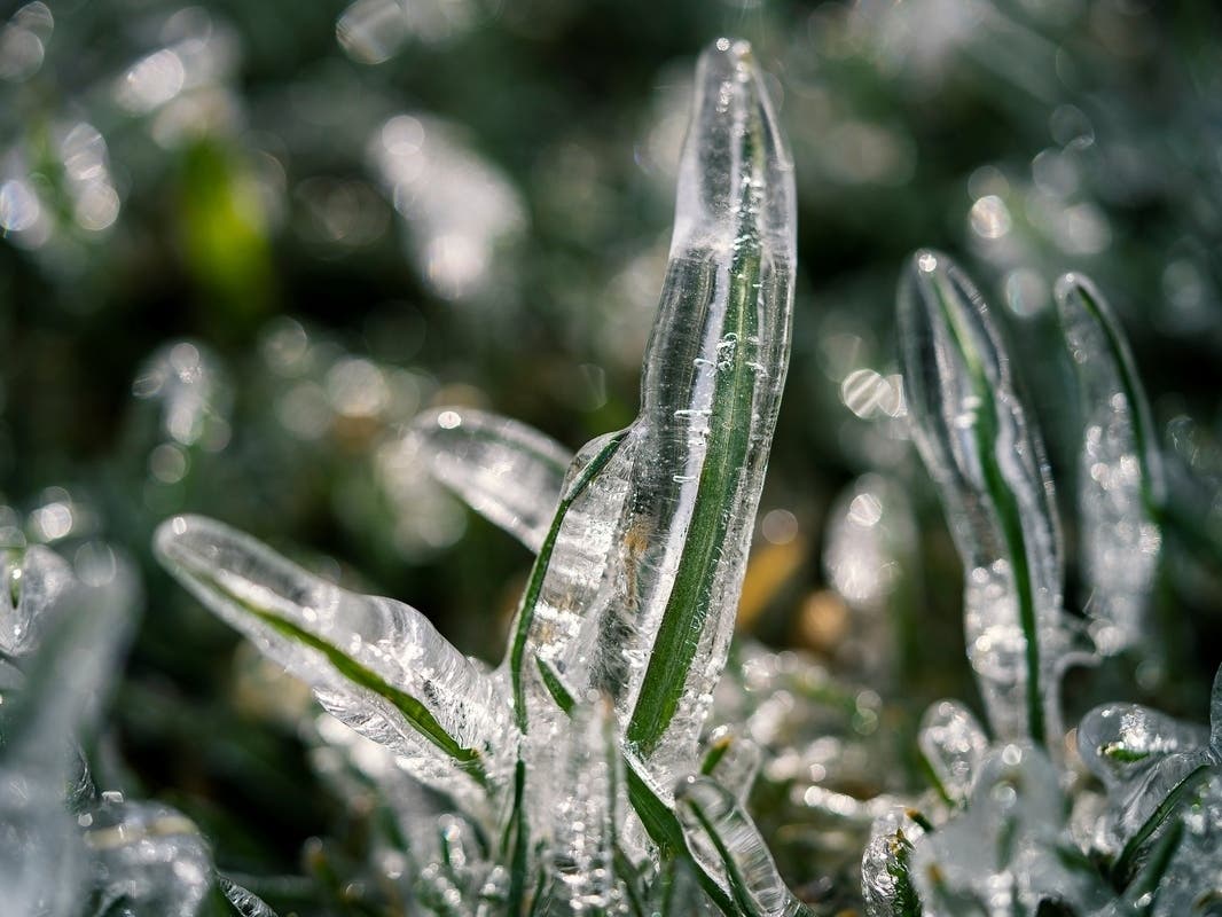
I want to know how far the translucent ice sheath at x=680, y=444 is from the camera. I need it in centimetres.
14.6

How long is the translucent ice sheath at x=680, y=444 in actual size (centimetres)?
5.7

